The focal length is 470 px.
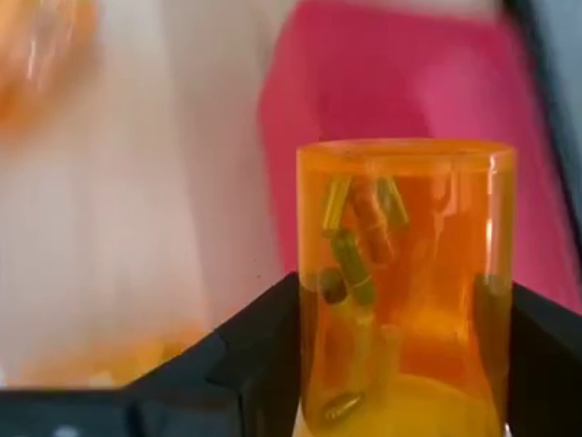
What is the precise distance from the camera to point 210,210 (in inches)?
8.61

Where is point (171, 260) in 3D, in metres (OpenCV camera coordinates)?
(-0.051, 0.019, 0.208)

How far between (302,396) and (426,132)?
0.717 ft

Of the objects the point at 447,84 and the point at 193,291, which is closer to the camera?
the point at 193,291

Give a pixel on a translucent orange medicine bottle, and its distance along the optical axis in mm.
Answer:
(407, 281), 84 mm

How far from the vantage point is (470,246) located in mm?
82

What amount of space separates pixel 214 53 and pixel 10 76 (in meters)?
0.090

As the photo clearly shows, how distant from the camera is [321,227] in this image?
8.8cm

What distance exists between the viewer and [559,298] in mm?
215

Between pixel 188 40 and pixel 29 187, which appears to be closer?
pixel 29 187

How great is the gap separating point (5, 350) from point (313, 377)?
14.1 centimetres

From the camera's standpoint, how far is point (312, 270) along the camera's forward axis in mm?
92

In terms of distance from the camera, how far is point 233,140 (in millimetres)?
229

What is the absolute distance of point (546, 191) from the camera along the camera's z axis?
216mm

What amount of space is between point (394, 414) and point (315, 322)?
2.3 cm

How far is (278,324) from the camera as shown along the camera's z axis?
0.081 metres

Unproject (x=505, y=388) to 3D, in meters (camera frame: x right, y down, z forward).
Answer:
(0.039, 0.031, 0.079)

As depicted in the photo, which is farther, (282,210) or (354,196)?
(282,210)
